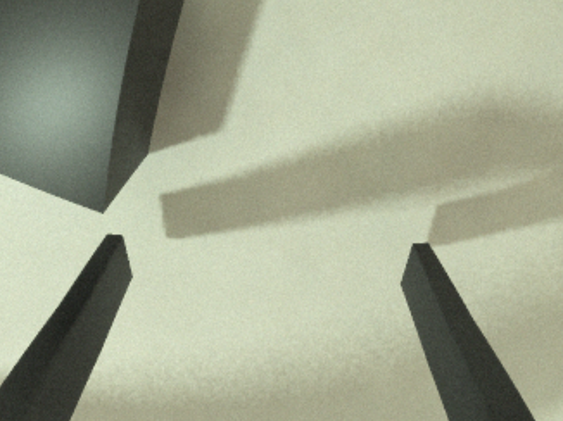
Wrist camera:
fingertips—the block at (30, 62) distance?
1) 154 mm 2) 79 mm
2
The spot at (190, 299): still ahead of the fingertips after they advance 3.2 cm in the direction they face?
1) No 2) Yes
1
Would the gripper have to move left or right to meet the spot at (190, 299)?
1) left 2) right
1
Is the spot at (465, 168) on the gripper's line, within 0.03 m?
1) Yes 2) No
2
